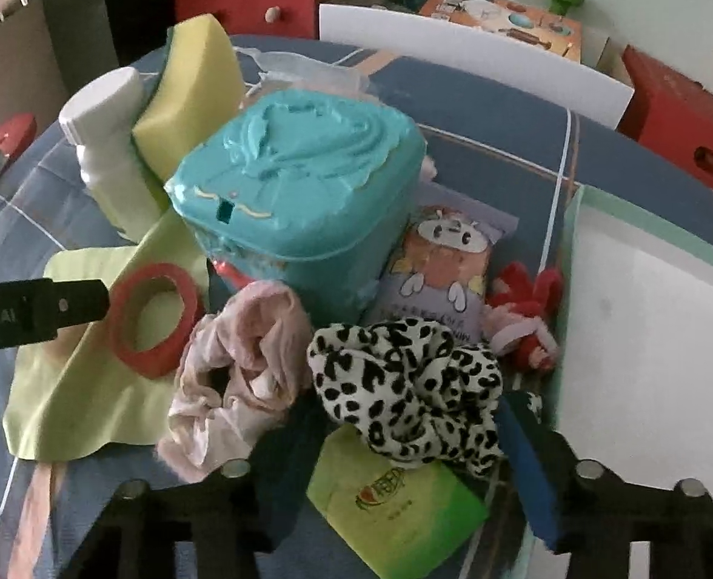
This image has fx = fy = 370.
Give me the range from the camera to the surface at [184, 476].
121 millimeters

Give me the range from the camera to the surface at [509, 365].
161 millimeters

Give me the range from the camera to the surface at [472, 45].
348 millimeters

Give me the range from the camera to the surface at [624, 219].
189 millimeters

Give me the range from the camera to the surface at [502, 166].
242 millimeters

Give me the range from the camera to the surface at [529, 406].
96 millimeters

